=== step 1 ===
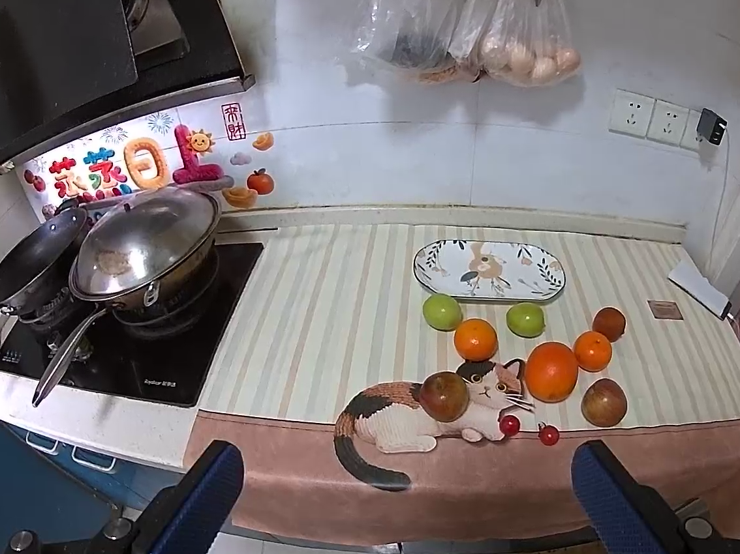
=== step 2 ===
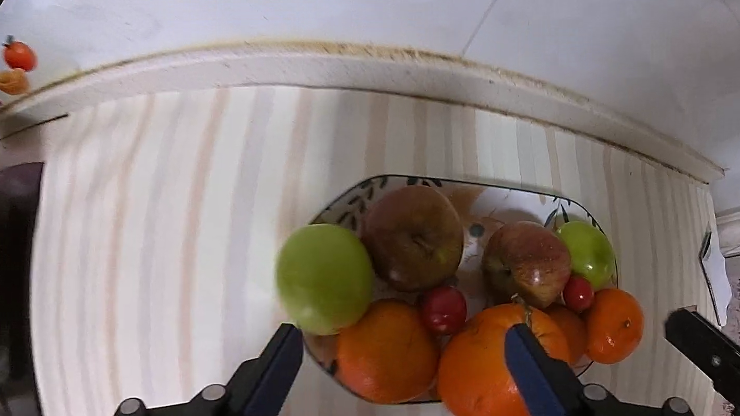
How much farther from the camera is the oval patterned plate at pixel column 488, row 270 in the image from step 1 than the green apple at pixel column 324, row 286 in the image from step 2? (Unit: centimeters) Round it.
58 cm

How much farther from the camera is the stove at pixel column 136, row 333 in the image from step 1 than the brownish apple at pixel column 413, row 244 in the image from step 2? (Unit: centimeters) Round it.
45 cm

